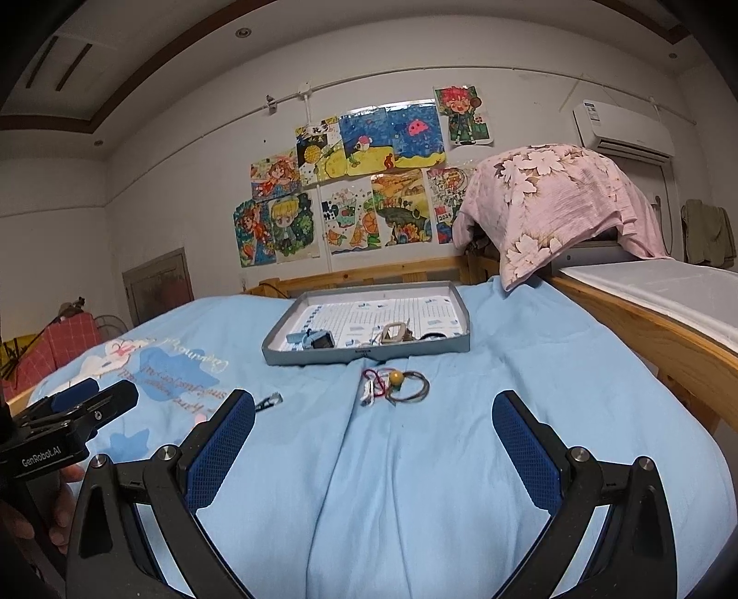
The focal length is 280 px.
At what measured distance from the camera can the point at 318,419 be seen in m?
0.287

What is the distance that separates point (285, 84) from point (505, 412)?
1817mm

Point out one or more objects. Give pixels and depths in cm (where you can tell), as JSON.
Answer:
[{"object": "pink floral cloth", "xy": [554, 203], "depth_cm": 48.9}, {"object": "grey tray", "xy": [369, 354], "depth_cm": 42.4}, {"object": "yellow bead", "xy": [396, 378], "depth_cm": 33.8}, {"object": "ring", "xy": [269, 402]}, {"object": "blue sheet", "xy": [415, 484], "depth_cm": 17.6}, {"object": "wooden rail", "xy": [646, 332]}]

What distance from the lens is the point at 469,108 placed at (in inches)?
43.41

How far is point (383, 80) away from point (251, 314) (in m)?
1.363

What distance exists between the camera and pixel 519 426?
79 mm

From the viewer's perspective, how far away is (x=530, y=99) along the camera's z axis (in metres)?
1.016

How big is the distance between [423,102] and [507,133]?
17.75 inches

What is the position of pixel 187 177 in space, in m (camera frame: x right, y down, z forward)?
(-1.201, -0.873, 1.423)

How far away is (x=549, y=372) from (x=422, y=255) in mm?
1155

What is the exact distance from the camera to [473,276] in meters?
1.253

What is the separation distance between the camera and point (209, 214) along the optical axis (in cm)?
146.4

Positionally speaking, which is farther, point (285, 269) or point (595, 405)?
point (285, 269)

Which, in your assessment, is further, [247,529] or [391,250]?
[391,250]

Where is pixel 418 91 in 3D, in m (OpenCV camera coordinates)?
(0.238, -1.120, 1.121)

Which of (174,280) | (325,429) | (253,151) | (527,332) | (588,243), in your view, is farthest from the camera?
(174,280)

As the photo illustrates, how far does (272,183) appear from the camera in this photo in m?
1.362

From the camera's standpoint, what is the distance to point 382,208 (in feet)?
4.321
